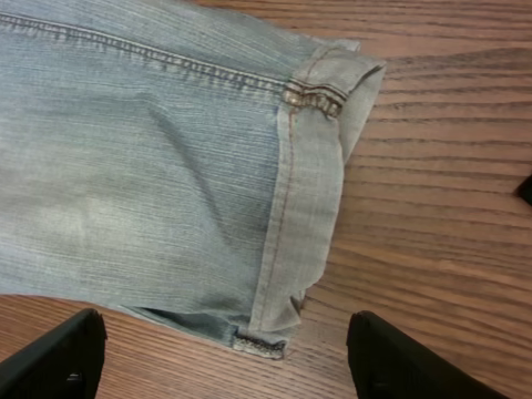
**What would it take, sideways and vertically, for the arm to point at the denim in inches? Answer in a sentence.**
That's 2.9 inches to the left and 0.3 inches up.

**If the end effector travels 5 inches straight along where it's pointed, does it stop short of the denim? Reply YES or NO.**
YES

